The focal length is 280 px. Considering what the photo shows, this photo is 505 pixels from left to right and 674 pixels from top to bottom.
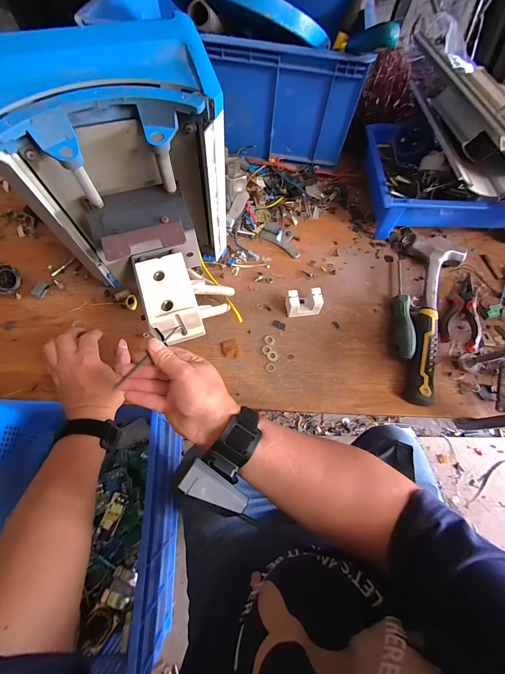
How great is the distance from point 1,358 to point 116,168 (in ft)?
1.063

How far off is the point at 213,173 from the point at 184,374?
229 millimetres

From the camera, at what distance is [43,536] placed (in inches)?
9.69

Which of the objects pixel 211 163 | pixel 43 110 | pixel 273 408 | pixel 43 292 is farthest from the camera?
pixel 43 292

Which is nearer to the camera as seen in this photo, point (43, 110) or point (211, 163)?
point (43, 110)

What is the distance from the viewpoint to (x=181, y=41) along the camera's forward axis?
266 mm

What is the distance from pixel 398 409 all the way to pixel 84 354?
0.440 m

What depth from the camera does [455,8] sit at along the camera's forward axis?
79.5 centimetres

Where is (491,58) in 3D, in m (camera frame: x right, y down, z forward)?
(1.102, -1.282, 1.281)

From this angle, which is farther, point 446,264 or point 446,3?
point 446,3

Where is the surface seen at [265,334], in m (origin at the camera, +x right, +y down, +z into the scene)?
(0.020, -0.004, 0.444)

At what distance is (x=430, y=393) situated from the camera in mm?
390

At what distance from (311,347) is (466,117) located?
0.402 m

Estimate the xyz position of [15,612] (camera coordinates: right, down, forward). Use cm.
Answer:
(-17.5, 20.3, 20.5)

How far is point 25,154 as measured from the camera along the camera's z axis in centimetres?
25.5

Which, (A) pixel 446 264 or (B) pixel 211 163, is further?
(A) pixel 446 264

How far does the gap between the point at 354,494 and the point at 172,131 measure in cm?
38.5

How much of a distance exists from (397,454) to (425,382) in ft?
0.796

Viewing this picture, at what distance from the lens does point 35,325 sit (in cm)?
43.1

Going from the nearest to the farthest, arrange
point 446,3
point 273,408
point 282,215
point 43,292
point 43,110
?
point 43,110 < point 273,408 < point 43,292 < point 282,215 < point 446,3

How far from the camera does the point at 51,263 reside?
47.4 cm

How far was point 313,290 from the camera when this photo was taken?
43.6 centimetres

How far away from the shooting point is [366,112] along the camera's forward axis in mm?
547
